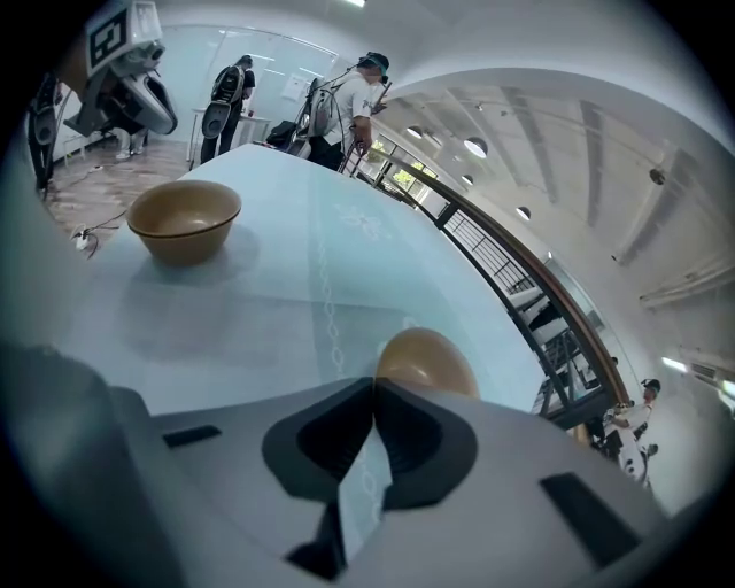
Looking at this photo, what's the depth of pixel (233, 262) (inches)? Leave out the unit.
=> 6.3
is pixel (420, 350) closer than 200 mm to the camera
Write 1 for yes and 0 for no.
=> 1
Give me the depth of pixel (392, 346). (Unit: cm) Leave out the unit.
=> 14.7
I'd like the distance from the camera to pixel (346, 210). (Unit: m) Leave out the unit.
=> 0.414
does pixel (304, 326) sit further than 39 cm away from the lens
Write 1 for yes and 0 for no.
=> 0
